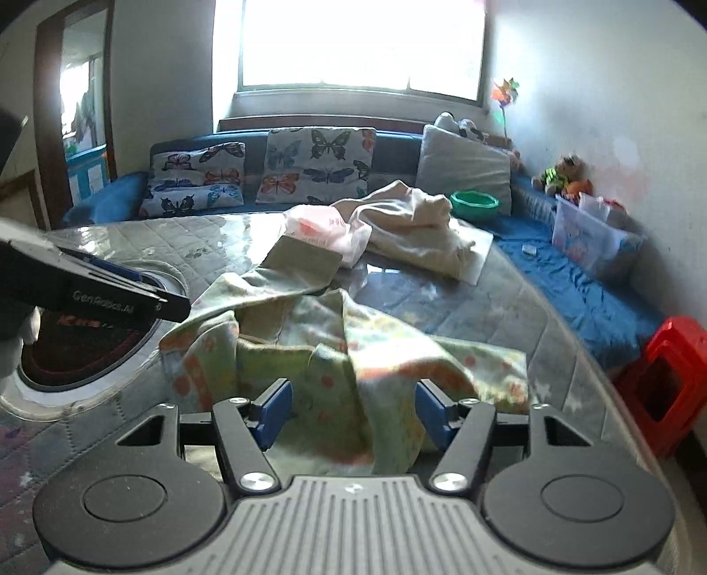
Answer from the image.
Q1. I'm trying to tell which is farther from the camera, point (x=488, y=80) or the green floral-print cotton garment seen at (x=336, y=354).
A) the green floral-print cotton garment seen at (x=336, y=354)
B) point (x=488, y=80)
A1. B

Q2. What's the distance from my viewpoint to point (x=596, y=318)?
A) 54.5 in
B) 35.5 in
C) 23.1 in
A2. B

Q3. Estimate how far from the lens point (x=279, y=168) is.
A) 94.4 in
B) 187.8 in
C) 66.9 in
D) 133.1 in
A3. C

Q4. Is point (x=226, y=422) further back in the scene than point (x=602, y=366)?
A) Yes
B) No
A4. B

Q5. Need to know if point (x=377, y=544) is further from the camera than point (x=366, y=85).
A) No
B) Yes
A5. A

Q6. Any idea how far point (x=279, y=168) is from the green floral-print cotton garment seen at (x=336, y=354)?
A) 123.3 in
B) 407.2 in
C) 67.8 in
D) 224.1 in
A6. C

